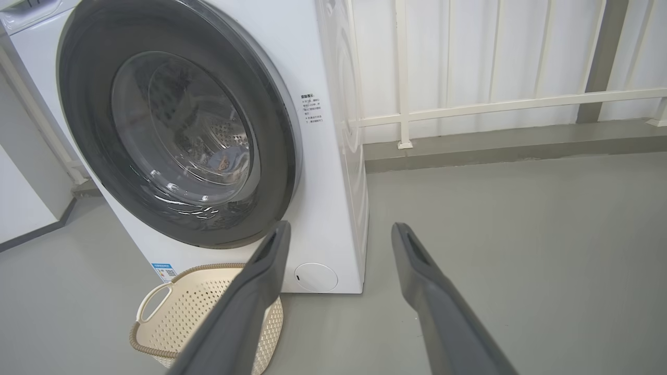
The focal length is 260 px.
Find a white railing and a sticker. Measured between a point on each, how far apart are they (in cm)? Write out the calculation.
White railing: pixel (580, 98), depth ≈ 102.3 cm
Sticker: pixel (311, 103), depth ≈ 40.9 cm
Offset across the image ≈ 110.0 cm
Depth offset = 102.3 − 40.9 = 61.4 cm
Straight-line distance = √(offset across the image² + depth offset²) = √(110.0² + 61.4²) = 126.0 cm
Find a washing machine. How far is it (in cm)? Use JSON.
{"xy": [181, 167], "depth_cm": 58.5}
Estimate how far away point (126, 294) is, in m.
0.769
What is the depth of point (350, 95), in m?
0.629
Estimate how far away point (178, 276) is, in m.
0.607
